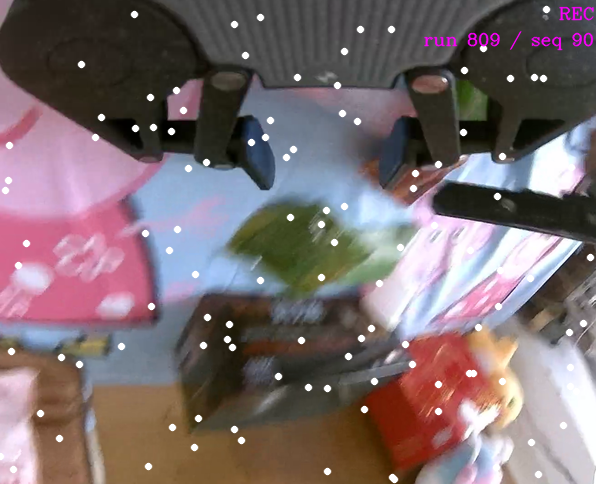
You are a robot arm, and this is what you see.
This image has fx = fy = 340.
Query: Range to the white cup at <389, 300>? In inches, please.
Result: About 12.7 in.
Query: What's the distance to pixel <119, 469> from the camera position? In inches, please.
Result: Depth: 11.7 in.
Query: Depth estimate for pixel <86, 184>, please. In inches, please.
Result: Its depth is about 5.9 in.
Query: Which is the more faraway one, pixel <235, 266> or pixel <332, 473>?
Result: Pixel <332, 473> sits farther back.
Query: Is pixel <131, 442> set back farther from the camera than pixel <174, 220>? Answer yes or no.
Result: Yes
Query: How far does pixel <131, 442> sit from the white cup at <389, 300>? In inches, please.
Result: About 13.9 in, straight-line.
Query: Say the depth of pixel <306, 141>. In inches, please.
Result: Roughly 7.1 in from the viewpoint.
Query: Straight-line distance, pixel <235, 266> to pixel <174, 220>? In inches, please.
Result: My estimate is 2.5 in.
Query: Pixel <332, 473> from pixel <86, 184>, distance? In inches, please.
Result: Around 18.6 in.
